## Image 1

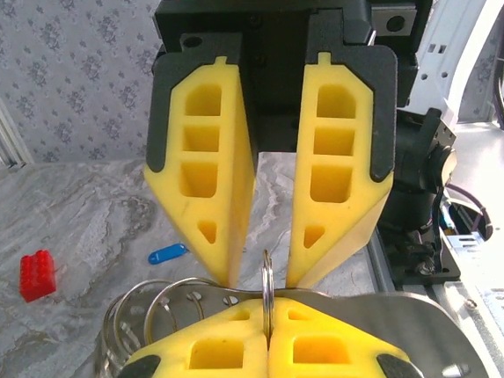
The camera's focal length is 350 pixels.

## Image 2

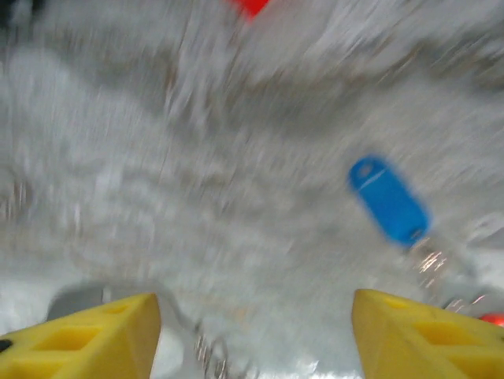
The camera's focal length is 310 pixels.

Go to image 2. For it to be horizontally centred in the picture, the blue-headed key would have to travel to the left.
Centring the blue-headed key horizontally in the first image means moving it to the right.
